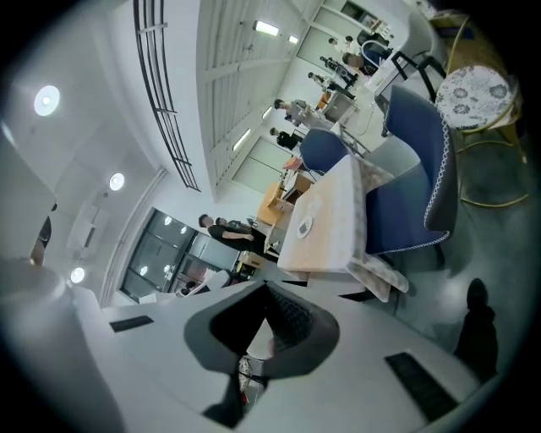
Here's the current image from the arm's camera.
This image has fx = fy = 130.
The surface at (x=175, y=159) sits 291 centimetres from the camera.
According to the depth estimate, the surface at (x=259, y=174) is 546 centimetres from the camera.
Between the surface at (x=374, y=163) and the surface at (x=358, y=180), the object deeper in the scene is the surface at (x=374, y=163).
